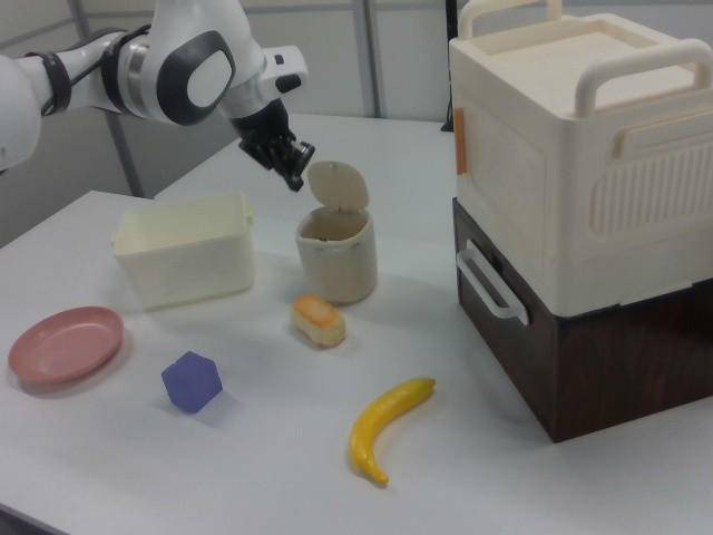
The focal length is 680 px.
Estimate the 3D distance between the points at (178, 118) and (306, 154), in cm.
21.7
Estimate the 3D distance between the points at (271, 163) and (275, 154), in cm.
3.6
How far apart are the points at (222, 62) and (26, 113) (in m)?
0.242
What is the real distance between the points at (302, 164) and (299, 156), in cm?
1.6
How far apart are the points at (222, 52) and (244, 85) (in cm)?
7.2
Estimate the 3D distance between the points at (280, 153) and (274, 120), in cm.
6.5
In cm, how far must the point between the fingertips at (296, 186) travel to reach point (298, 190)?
1.1
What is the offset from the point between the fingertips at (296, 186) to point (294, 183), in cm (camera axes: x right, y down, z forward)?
-0.2, -0.3, -2.0
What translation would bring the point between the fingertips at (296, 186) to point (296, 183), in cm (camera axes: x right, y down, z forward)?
0.2, -0.2, -2.4
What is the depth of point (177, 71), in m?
0.732
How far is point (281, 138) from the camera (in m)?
0.924
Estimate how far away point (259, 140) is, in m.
0.910
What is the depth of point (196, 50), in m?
0.744
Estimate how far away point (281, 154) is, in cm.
95.5
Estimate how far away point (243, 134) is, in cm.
90.7
